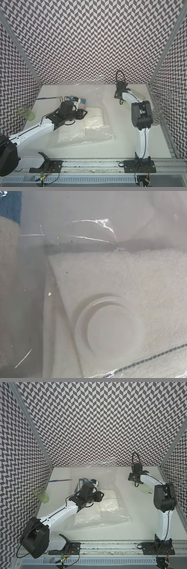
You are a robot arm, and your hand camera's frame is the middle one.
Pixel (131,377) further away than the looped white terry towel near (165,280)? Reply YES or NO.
NO.
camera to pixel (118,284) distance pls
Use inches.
8.8 inches.
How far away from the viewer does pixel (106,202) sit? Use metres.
0.290 metres.
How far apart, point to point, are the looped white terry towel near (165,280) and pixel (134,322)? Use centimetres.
5.4 centimetres.
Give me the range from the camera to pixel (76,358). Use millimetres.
202 millimetres.
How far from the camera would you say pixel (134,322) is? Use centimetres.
20.9 centimetres.
